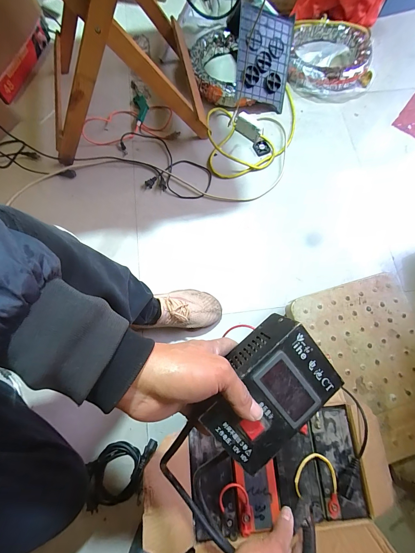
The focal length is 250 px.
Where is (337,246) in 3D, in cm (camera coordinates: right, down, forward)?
(41.8, -9.7, 80.5)

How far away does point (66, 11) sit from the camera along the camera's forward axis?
80.5 cm

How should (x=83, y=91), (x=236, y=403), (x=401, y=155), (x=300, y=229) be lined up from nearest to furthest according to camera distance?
(x=236, y=403) < (x=83, y=91) < (x=300, y=229) < (x=401, y=155)

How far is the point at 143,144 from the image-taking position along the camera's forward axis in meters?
0.892

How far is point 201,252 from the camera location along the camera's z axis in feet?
2.784

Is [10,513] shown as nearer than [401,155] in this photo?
Yes

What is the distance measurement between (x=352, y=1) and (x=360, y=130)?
46.4cm

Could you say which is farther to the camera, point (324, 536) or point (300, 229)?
point (300, 229)

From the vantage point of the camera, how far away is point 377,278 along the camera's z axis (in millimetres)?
670

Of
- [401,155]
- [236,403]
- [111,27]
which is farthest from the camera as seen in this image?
[401,155]

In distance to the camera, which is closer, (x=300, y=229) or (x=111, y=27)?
(x=111, y=27)

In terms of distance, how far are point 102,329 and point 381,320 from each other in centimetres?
69.2

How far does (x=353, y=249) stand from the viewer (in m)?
0.806

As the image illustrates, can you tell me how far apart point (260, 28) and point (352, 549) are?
52.18 inches

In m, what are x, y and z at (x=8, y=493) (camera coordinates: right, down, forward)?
(-0.320, 0.350, 0.404)

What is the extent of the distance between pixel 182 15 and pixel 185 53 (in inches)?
5.08

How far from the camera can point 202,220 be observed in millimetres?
829

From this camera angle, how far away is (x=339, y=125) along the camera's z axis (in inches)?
35.64

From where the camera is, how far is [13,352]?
0.179 metres

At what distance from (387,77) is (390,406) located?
46.35 inches

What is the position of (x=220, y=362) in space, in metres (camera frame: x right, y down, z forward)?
(0.012, 0.078, 0.228)

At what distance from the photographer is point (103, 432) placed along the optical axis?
642mm

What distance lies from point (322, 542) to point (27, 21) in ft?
5.317
